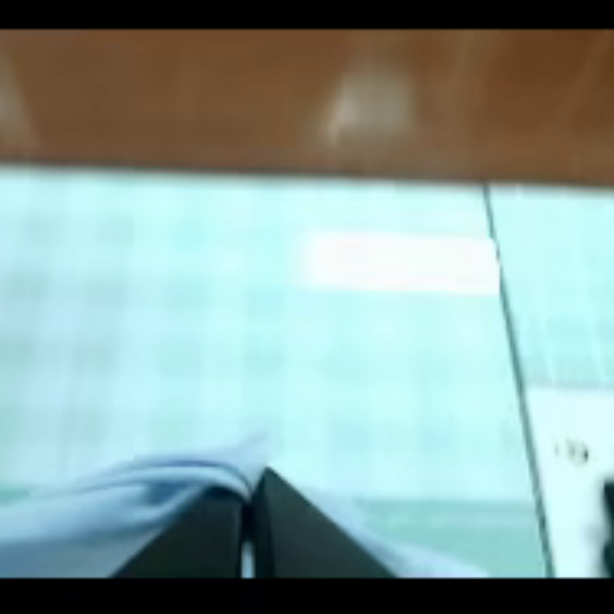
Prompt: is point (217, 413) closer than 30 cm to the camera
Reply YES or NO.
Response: NO.

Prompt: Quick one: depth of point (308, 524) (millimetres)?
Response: 154

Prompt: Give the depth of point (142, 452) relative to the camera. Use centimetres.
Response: 66.2

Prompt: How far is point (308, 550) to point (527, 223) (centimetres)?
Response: 76.8

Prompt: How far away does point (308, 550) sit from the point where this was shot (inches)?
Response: 5.5

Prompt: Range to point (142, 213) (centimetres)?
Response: 81.0

